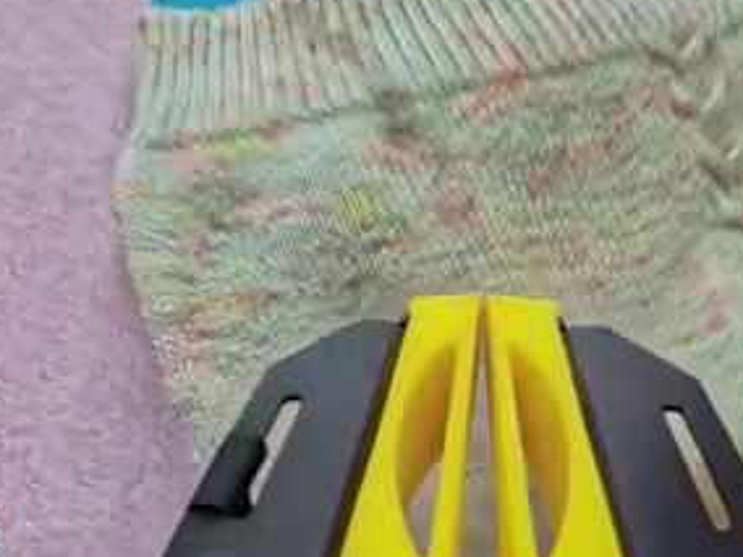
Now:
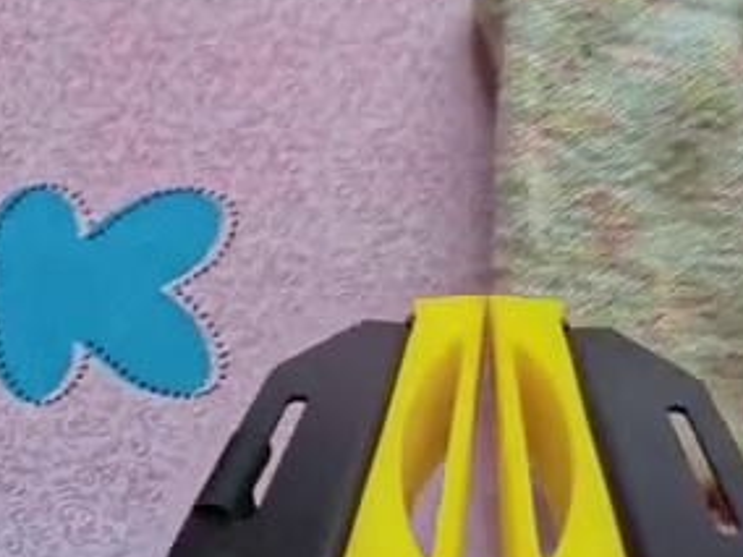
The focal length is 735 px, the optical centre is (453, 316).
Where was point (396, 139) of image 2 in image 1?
[101, 385]
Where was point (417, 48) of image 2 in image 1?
[91, 283]
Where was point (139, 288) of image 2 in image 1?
out of view
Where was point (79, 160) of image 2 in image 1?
out of view
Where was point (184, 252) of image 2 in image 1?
out of view
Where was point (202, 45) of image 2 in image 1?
out of view
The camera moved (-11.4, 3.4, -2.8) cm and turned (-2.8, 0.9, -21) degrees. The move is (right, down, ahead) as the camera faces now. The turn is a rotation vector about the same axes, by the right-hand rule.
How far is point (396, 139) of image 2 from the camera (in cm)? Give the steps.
Match in image 1: (101, 385)
Lens distortion: too large to triangulate
Depth by eye: about 28.8 cm
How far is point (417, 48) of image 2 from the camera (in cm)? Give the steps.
Match in image 1: (91, 283)
Lens distortion: too large to triangulate
Depth by eye: about 28.9 cm
